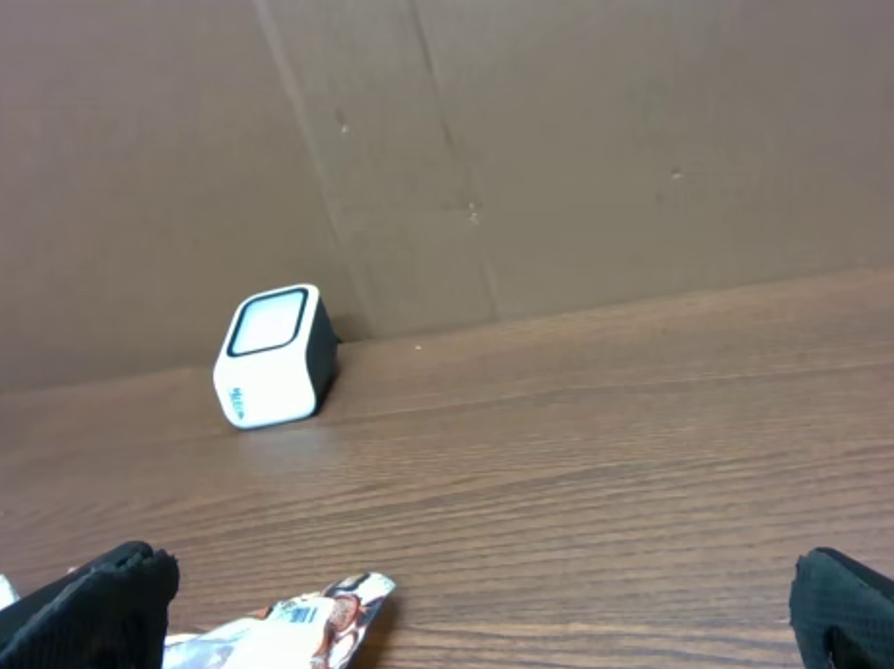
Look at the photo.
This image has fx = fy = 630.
1. How big is the gap between the gripper tips and the white barcode sticker at [274, 652] (millimeters)? No need to be exact. Tell me briefly.
Straight-line range from the fingertips to the white barcode sticker at [274, 652]: 232 mm.
